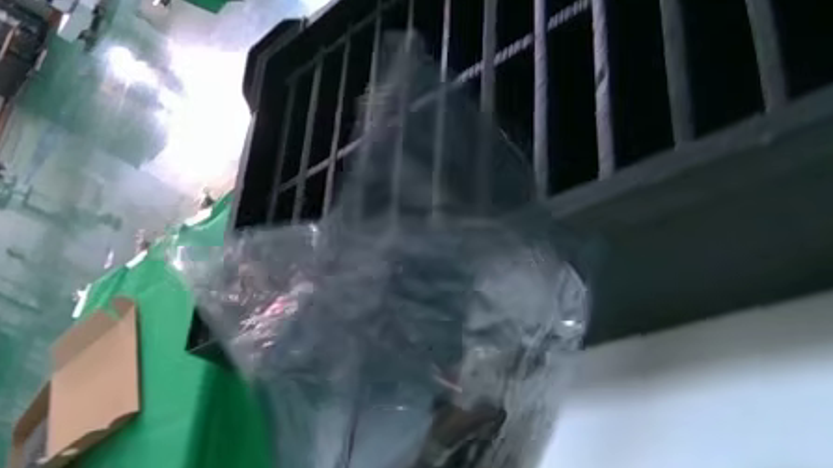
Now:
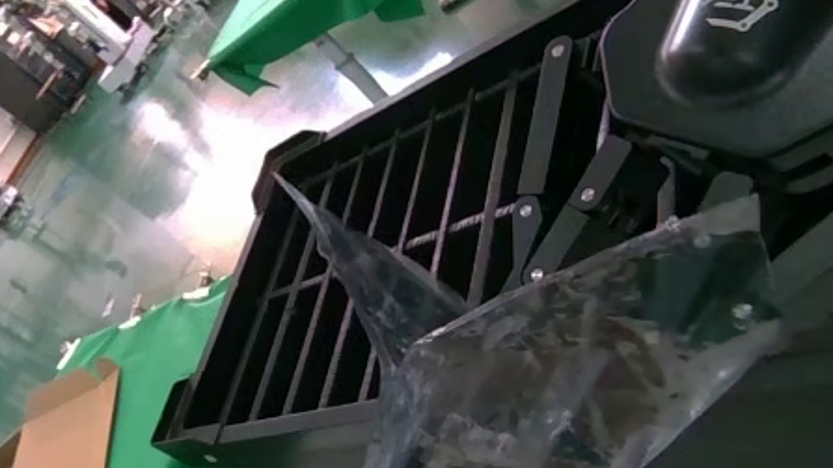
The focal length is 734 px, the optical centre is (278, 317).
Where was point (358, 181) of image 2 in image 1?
[348, 61]
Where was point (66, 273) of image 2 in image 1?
[60, 234]
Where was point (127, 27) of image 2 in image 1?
out of view
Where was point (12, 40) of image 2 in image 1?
out of view
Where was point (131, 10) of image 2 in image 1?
out of view
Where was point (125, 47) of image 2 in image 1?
out of view
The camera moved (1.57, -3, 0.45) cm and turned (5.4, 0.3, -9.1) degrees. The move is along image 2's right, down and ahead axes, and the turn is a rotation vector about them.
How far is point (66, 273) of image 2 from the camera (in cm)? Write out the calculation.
In image 1: (60, 234)
Lens distortion: small
Without the rotation = (60, 234) rotated by (-5.4, -0.3, 9.1) degrees = (68, 270)
Parallax in y = 270 - 273 = -3 px, too small to triangulate
Estimated depth ≈ 500.3 cm
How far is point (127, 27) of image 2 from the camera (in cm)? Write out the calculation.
In image 1: out of view, so can't triangulate
Estimated depth ≈ 654.3 cm
